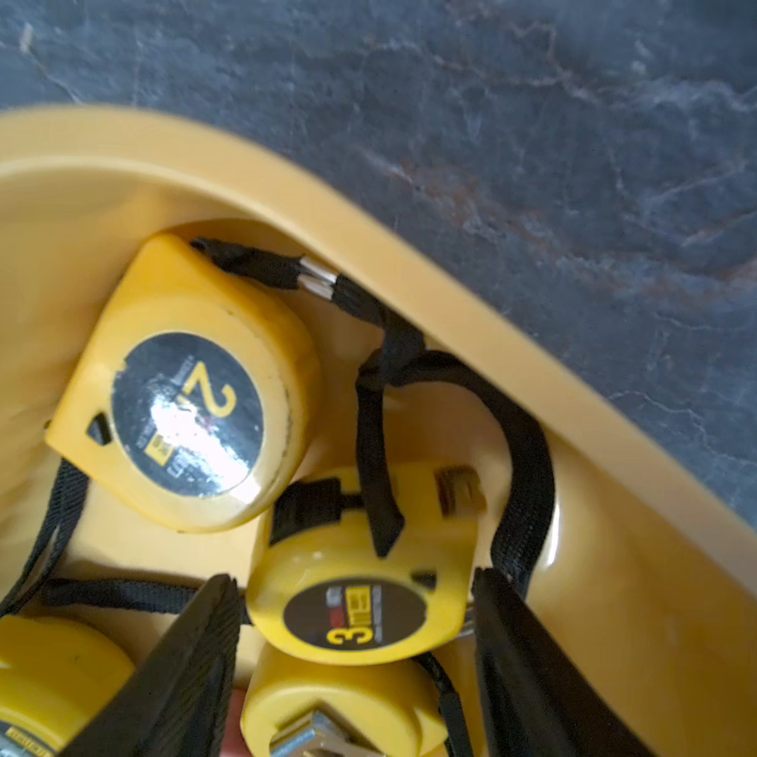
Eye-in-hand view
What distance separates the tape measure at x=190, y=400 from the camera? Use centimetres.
9.1
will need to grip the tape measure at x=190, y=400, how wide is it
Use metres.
0.051
